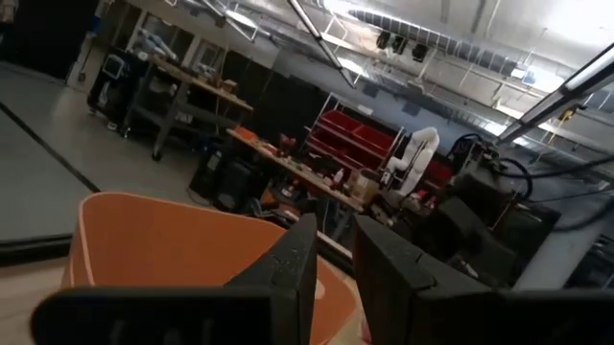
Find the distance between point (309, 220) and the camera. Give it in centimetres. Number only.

9.7

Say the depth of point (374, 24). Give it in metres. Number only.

3.395

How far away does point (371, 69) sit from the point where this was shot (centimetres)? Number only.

444.6

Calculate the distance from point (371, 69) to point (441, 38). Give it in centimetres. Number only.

146.2

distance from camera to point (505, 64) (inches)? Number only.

114.3

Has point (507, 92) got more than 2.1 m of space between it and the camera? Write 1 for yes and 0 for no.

1

